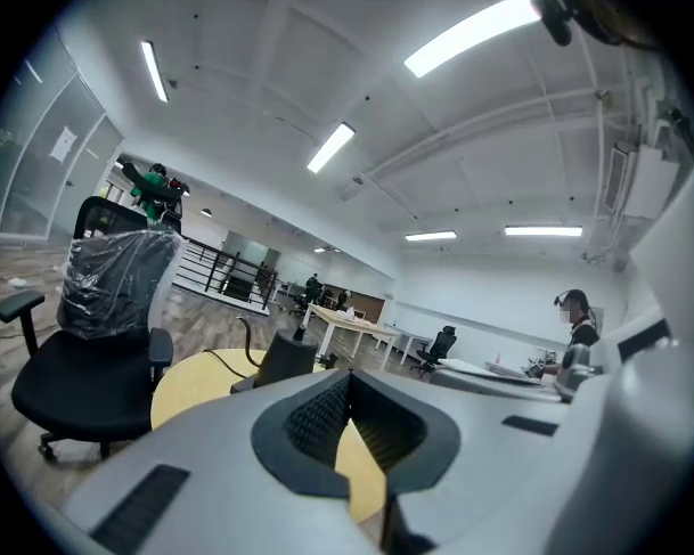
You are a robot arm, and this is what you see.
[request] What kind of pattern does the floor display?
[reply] A wood-grain plank pattern.
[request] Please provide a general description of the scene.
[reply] The photo shows a wide, distorted view of a bright indoor workspace with white walls, a white ceiling and several tables and chairs. Smooth grey robotic or gripper parts fill the foreground, and a person wearing headgear stands on the right. A black railing and further furnishings are visible in the background.
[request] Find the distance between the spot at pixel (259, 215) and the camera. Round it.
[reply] About 5.0 m
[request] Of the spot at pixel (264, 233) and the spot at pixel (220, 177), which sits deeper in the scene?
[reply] The spot at pixel (264, 233)
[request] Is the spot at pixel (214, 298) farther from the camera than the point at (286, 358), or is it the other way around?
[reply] The spot at pixel (214, 298)
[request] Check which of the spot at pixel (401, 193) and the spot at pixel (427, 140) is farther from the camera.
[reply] The spot at pixel (401, 193)
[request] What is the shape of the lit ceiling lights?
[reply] The lit ceiling lights are long and rectangular, although the lens makes the nearest one appear curved.
